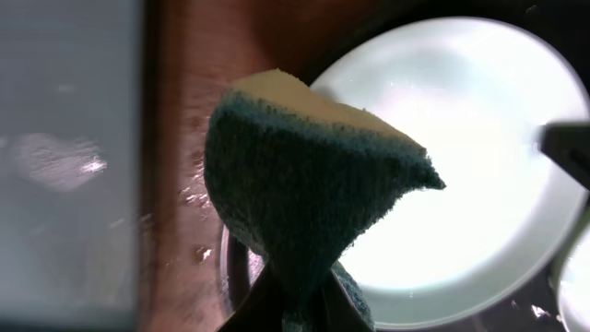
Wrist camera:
[request] How far is the sponge seen at column 304, row 175 from me, looking through this camera?
[reply] ~7.3 cm
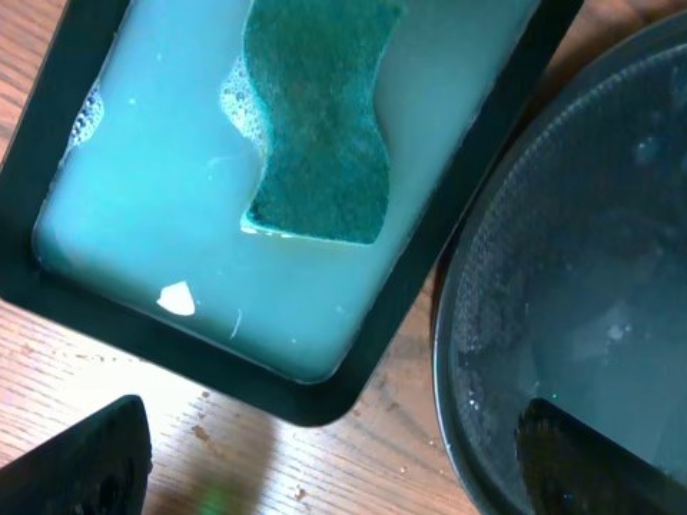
[request] How far is the sponge seen at column 318, row 129 from me, looking through this camera?
[reply] ~22.2 cm
